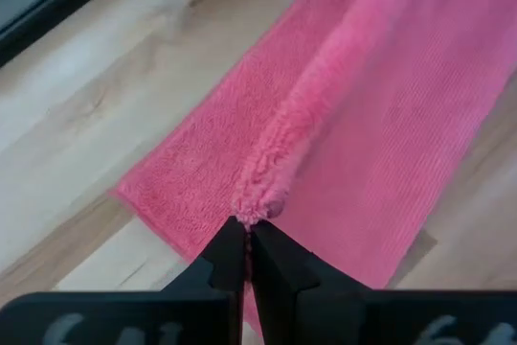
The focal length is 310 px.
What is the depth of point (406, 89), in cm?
19.2
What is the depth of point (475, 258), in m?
0.15
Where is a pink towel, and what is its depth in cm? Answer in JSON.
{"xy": [328, 133], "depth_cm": 18.6}
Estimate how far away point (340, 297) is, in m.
0.04
